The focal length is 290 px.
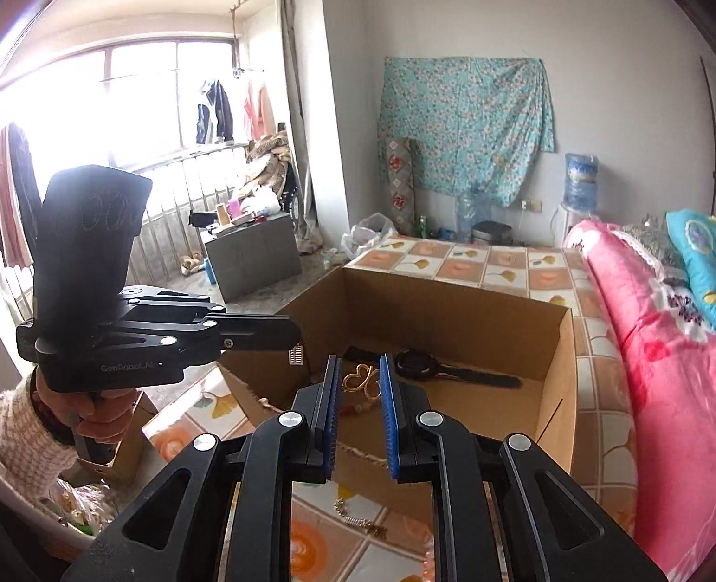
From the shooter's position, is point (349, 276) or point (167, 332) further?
point (349, 276)

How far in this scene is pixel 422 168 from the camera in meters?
2.028

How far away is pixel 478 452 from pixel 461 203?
2.002 meters

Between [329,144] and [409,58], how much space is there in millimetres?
983

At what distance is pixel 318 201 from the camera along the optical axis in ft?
6.457

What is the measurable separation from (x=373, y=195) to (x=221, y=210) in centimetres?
112.5

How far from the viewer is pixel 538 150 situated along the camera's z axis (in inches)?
60.00

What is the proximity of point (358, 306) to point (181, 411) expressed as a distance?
0.945 ft

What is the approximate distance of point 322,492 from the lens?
0.213 metres

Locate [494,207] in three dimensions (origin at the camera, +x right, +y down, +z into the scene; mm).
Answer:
(990, -616, 1853)

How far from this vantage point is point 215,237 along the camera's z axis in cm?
142.6

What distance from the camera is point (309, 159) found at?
72.30 inches

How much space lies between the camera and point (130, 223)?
0.136 meters

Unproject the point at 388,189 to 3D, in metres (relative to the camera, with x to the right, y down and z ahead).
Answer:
(0.235, -0.788, 2.116)

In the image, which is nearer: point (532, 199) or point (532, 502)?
point (532, 502)

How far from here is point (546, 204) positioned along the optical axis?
5.470 ft

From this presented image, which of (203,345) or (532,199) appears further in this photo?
(532,199)
